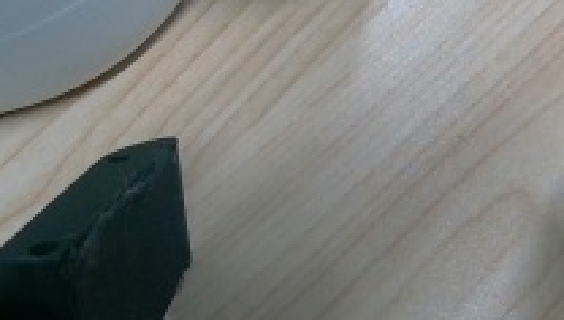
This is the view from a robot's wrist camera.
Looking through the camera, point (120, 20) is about 11.5 cm away.
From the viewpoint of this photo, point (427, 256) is 10.1 cm away.
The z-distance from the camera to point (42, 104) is 12.5 cm.
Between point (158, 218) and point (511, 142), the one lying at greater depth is point (511, 142).
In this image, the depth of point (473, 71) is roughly 11.8 cm.
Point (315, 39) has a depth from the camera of 12.6 cm.
